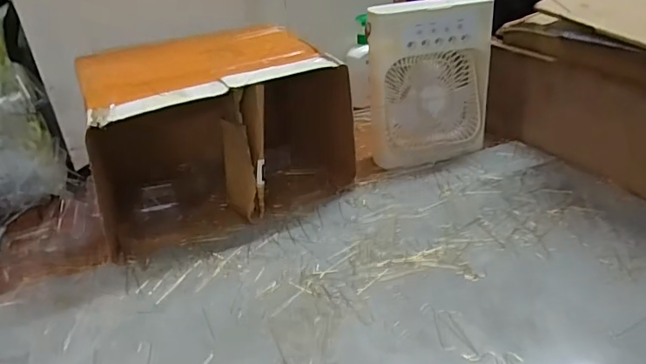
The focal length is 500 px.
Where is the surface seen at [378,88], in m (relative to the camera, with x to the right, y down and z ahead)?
(0.087, -0.148, 0.791)

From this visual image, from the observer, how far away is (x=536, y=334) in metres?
0.50

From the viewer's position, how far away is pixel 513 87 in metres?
0.86

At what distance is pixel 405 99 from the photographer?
85.6cm

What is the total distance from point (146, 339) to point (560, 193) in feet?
1.88

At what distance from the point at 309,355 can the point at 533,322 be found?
0.760 feet

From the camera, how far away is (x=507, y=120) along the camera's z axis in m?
0.89

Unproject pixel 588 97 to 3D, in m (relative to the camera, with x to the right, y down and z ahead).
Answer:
(0.411, -0.131, 0.774)

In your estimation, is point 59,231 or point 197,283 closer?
point 197,283

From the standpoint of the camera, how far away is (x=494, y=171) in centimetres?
79.1

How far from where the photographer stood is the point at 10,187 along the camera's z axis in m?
0.73

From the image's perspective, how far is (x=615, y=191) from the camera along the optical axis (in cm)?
71.6

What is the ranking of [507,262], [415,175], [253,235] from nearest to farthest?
[507,262]
[253,235]
[415,175]

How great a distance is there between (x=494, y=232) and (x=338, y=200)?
22.1cm

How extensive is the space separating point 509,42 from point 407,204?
37.6cm

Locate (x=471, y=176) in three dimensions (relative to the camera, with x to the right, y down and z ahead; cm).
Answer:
(23.1, -0.9, 78.1)

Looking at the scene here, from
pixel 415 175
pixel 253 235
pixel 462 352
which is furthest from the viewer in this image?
pixel 415 175

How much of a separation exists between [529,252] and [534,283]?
54mm

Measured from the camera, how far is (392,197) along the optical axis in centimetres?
73.5

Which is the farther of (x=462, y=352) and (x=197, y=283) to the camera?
(x=197, y=283)

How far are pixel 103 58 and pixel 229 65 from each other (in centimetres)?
16.9

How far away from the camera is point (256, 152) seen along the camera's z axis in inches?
26.28
